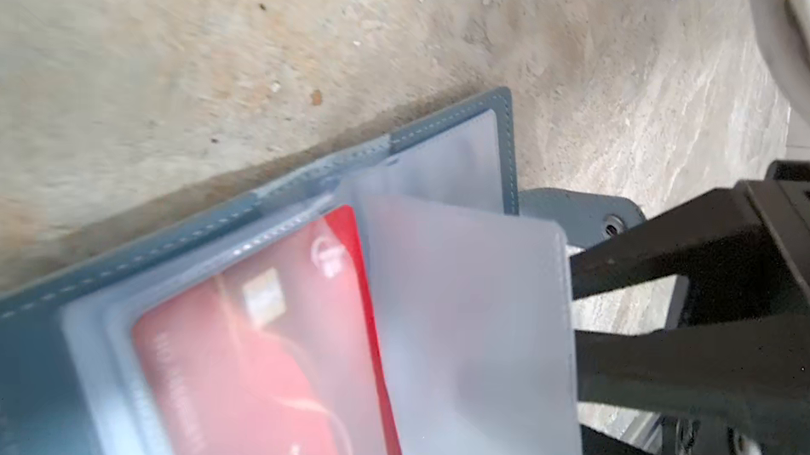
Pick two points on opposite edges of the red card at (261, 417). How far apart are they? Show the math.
True size: about 5.3 cm
Edge pixels: (173, 450), (380, 373)
Size in the image = sqrt((380 - 173)^2 + (450 - 373)^2) = 221 px
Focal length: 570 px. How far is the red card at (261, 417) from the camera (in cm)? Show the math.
Distance = focal length * true size / size in the image = 570 * 5.3 / 221 = 13.7 cm
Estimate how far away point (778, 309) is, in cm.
13.5
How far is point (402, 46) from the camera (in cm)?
16.6
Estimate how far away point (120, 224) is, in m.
0.113
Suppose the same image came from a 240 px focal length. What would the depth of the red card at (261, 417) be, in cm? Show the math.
Distance = focal length * true size / size in the image = 240 * 5.3 / 221 = 5.8 cm
